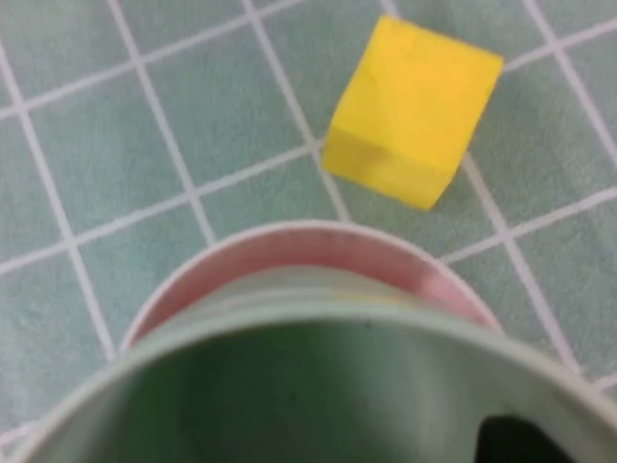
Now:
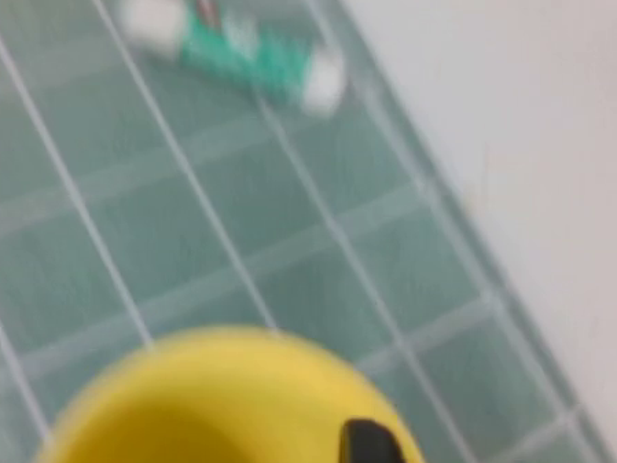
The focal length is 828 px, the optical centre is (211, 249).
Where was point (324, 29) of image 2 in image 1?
out of view
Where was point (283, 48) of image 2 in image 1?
out of view
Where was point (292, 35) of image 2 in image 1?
out of view
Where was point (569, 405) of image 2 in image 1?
out of view
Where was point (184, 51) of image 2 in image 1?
out of view
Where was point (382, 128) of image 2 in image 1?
out of view
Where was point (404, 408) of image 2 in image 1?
out of view
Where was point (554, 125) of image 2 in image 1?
out of view
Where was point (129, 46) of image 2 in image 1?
out of view
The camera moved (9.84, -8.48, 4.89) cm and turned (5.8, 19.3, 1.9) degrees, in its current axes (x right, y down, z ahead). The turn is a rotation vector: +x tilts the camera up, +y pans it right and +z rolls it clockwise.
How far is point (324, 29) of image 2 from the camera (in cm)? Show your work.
Match in image 1: out of view, so can't triangulate
Estimated depth ≈ 34.0 cm
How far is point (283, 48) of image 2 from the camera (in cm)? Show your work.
Match in image 1: out of view, so can't triangulate
Estimated depth ≈ 32.6 cm
